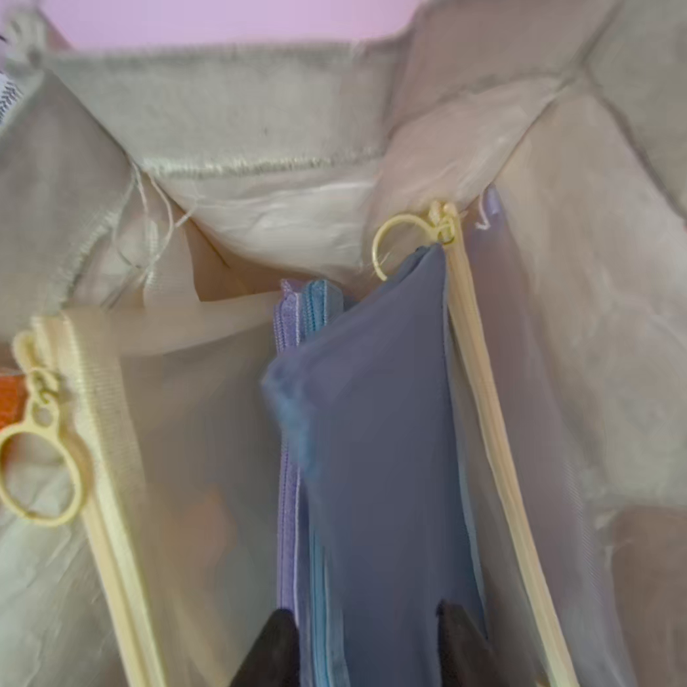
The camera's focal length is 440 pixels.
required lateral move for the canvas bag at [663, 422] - Right.
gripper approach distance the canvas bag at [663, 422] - 87 millimetres.
